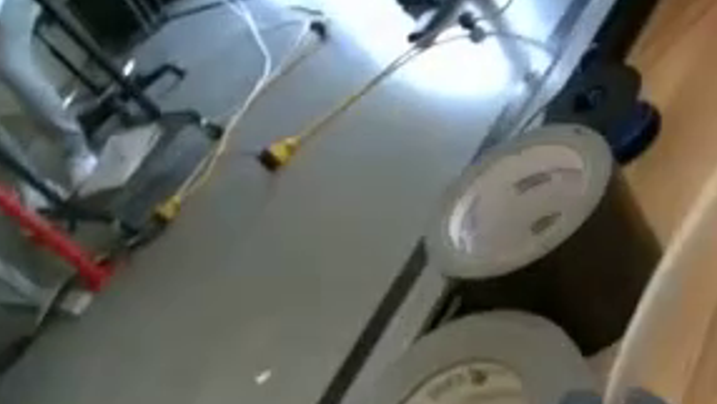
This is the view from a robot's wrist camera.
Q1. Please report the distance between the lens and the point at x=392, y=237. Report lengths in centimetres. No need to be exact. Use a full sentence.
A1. The z-distance from the camera to the point at x=392, y=237 is 234cm.

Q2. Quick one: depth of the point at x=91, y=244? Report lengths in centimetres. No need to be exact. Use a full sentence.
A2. The camera is separated from the point at x=91, y=244 by 353cm.

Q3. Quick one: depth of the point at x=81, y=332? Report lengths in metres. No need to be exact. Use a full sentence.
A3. The camera sees the point at x=81, y=332 at a depth of 3.04m.

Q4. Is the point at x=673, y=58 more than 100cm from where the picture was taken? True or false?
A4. false

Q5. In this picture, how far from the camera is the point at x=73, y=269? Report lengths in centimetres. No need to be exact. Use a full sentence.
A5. The range from the camera to the point at x=73, y=269 is 339cm.

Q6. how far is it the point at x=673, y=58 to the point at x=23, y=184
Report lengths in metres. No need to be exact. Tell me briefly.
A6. Straight-line distance, the point at x=673, y=58 to the point at x=23, y=184: 3.41m.

